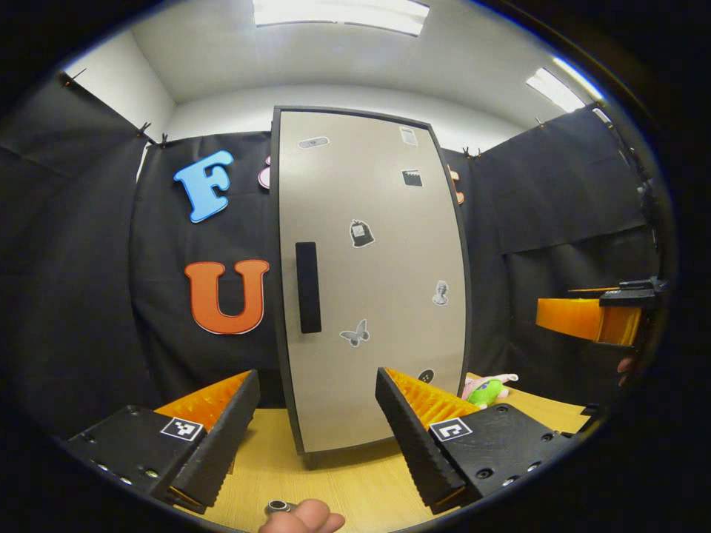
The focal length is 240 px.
- the depth at the small soft toy near 488,389? Answer in centimeters.
= 57
- Where along the depth axis is the handle near 308,287, counting from the camera? Answer in centimeters.
= 33
- Distance of the spot at 283,131 from the lens? Answer in centimeters.
= 36
- Let me know the depth of the spot at 307,354. Answer in centimeters.
= 33
- Compare the depth of the spot at 401,332 and the spot at 175,318; which is closer to the camera?
= spot at 401,332
- What's the camera depth reading for the spot at 358,272? Answer in centimeters.
= 37
- Estimate how far from the lens the spot at 292,334 is. Answer in centimeters.
= 33
